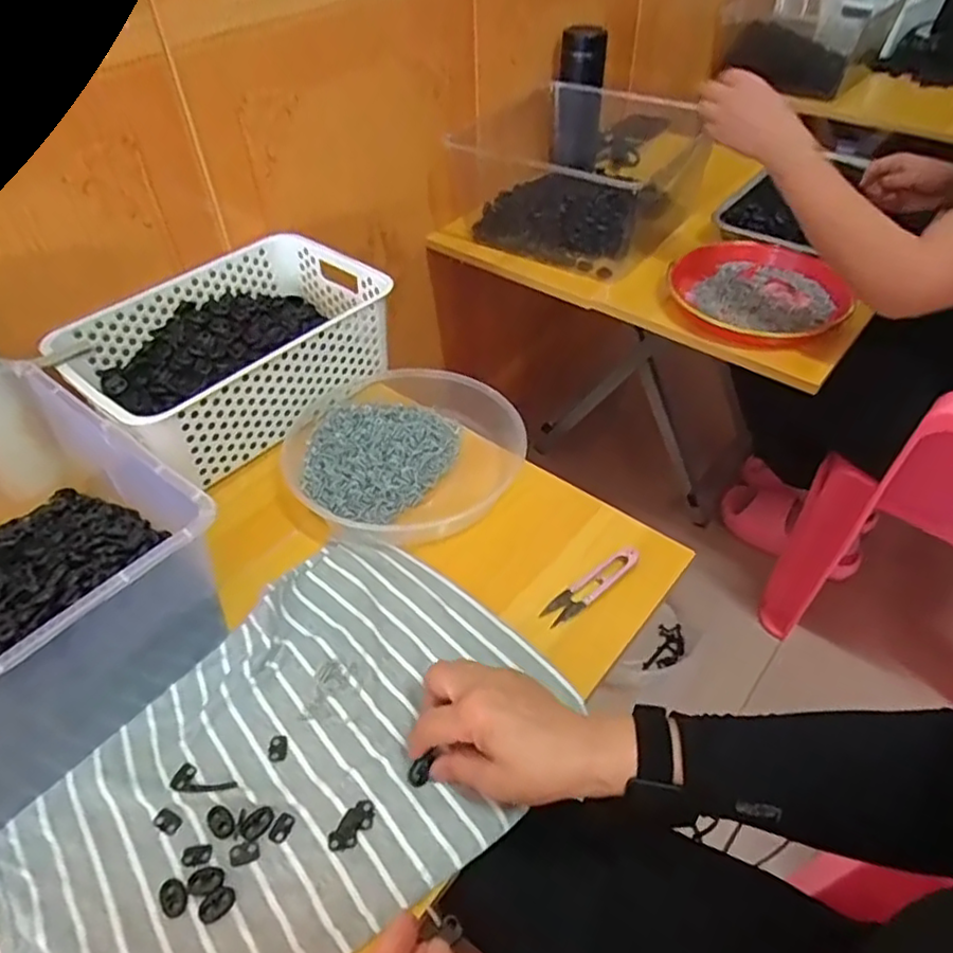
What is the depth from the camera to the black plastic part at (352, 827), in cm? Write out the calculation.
Opposite edges: (372, 803), (331, 850)
Physical size across the view: about 4.1 cm
Size in pixels = sqrt((372 - 331)^2 + (850 - 803)^2) = 62 px
Focal length: about 680 px
Depth = focal length * physical size / size in pixels = 680 * 4.1 / 62 = 45.0 cm
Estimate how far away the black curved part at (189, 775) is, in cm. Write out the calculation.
Opposite edges: (181, 766), (236, 787)
Physical size across the view: about 4.1 cm
Size in pixels = sqrt((236 - 181)^2 + (787 - 766)^2) = 59 px
Depth = focal length * physical size / size in pixels = 680 * 4.1 / 59 = 47.3 cm
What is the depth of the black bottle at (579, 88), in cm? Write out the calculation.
Opposite edges: (585, 24), (573, 168)
Physical size across the view: about 22.8 cm
Size in pixels = sqrt((585 - 573)^2 + (168 - 24)^2) = 144 px
Depth = focal length * physical size / size in pixels = 680 * 22.8 / 144 = 107.7 cm
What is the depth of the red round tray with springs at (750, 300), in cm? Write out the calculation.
Opposite edges: (667, 277), (851, 314)
Physical size across the view: about 23.7 cm
Size in pixels = sqrt((851 - 667)^2 + (314 - 277)^2) = 188 px
Depth = focal length * physical size / size in pixels = 680 * 23.7 / 188 = 85.7 cm
